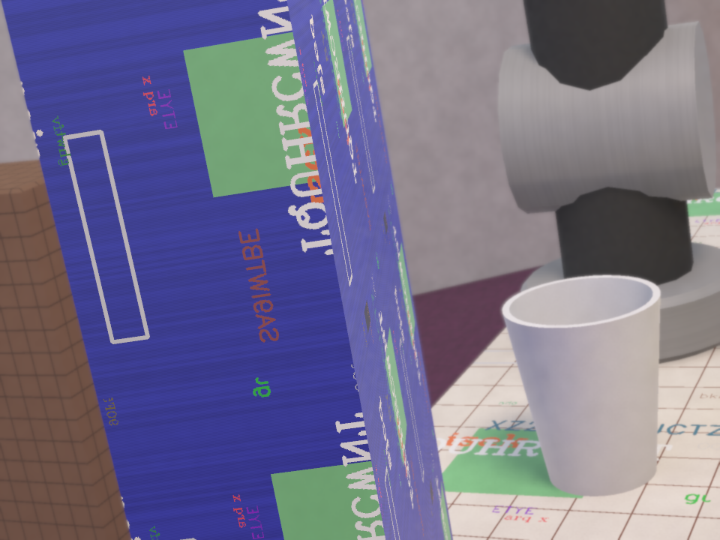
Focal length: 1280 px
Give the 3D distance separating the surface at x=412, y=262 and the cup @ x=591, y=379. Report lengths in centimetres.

approximately 273.4 centimeters

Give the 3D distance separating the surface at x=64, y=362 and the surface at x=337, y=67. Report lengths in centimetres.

approximately 102.4 centimeters

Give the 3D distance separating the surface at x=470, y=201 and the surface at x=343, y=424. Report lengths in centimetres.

approximately 299.1 centimeters

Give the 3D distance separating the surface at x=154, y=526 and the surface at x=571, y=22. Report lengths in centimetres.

approximately 42.5 centimeters

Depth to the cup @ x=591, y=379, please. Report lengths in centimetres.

approximately 51.7 centimeters

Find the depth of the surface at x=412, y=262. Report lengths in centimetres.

approximately 325.0 centimeters

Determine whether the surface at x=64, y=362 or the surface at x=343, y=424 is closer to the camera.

the surface at x=343, y=424

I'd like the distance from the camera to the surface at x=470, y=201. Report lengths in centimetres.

approximately 324.6 centimeters

